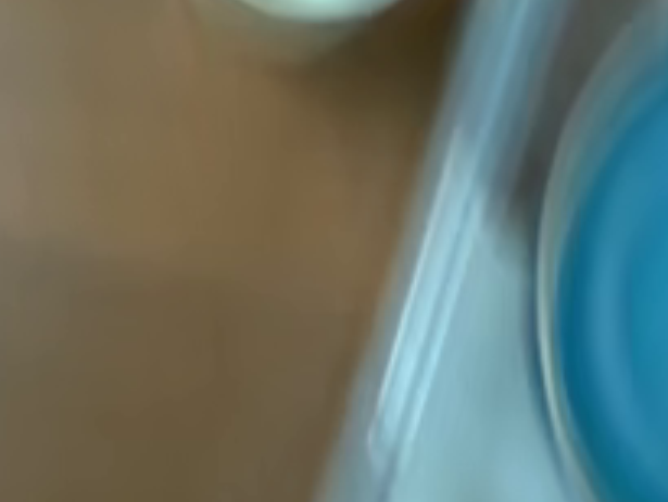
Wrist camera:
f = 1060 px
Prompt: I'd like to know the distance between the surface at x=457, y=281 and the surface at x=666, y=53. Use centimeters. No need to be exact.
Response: 10 cm

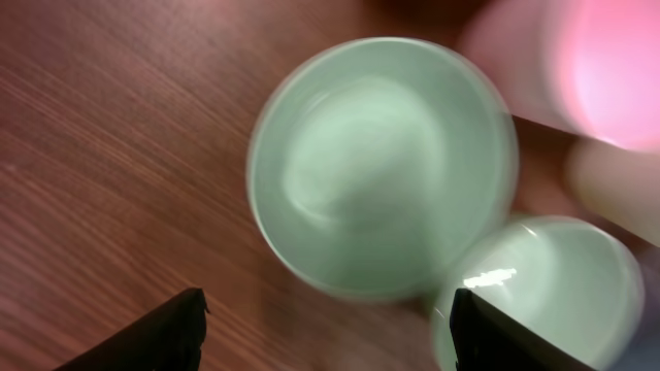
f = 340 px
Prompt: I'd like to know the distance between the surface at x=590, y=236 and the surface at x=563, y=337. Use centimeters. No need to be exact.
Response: 7 cm

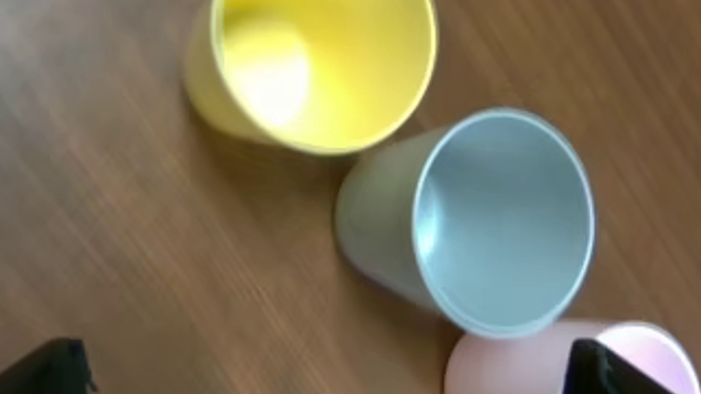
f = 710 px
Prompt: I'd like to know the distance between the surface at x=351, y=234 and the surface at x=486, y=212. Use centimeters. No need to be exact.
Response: 6 cm

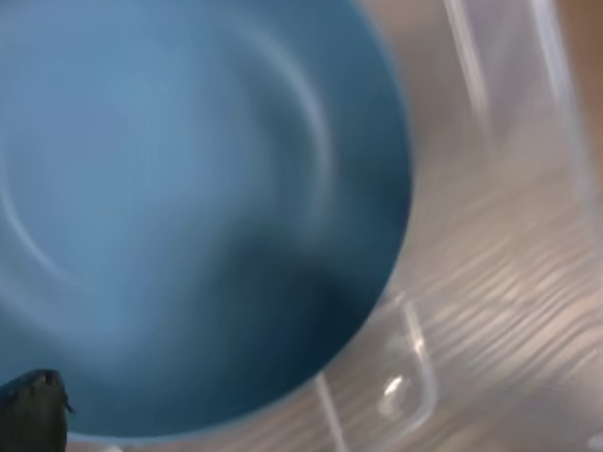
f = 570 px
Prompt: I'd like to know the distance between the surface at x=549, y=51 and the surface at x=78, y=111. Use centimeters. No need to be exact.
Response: 30 cm

